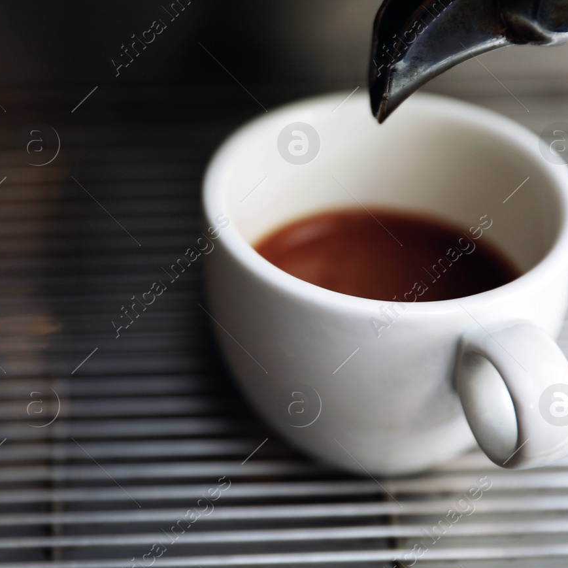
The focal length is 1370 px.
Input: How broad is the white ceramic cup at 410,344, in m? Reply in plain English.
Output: Somewhere near 0.065 metres.
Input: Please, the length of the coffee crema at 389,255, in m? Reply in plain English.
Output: 0.049 metres end to end.
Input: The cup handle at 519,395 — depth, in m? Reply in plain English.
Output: Looks like 0.208 metres.
